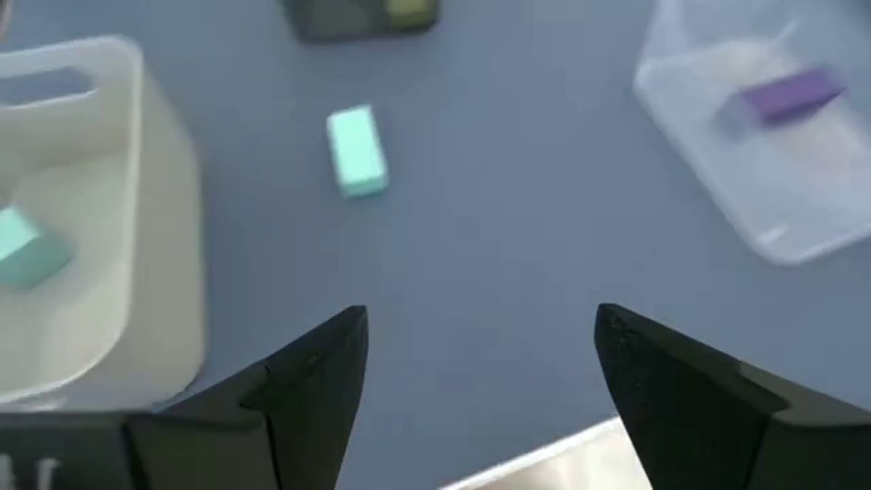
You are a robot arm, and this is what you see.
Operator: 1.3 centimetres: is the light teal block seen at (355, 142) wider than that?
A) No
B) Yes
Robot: B
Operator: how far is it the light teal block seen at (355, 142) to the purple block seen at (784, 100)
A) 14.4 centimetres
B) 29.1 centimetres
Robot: B
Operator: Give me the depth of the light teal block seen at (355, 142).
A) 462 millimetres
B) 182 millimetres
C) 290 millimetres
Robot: C
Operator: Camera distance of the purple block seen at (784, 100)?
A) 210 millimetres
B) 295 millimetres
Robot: B
